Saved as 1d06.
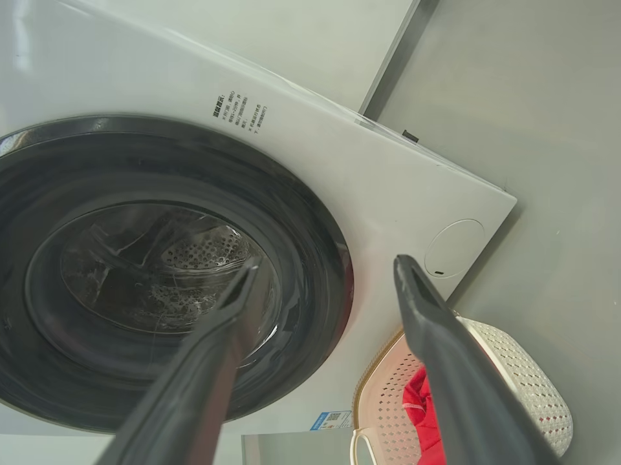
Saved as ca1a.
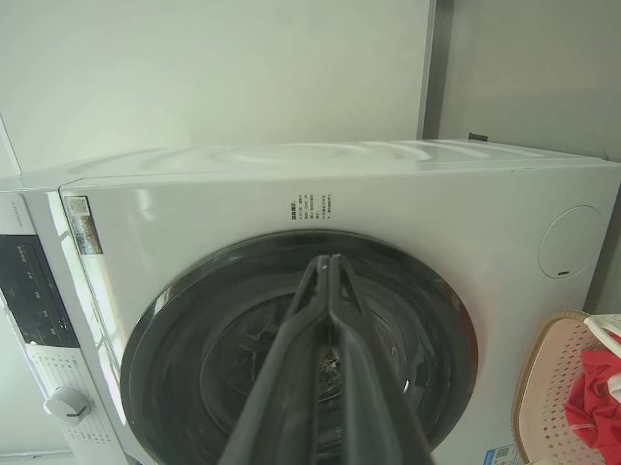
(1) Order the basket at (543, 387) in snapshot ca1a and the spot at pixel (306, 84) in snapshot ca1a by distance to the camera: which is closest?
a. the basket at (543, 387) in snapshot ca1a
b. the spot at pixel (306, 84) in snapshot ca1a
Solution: a.
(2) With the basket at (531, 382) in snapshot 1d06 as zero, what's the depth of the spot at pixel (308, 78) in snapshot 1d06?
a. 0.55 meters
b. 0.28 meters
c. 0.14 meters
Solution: a.
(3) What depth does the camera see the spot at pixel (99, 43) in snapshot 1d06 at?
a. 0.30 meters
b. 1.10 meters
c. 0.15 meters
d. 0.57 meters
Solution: a.
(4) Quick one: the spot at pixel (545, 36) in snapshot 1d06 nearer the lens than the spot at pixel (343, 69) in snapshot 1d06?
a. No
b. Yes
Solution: b.
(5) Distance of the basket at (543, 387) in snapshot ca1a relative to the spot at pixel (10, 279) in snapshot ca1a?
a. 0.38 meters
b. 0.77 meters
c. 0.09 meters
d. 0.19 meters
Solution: b.
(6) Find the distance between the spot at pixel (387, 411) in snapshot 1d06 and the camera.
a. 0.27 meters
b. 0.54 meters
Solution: b.
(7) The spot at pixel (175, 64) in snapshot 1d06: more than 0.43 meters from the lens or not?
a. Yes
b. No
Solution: b.
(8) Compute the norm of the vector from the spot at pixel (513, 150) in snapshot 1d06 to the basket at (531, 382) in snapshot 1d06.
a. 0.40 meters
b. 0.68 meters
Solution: a.
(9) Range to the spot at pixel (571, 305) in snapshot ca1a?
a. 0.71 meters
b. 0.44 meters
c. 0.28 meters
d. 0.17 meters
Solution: b.
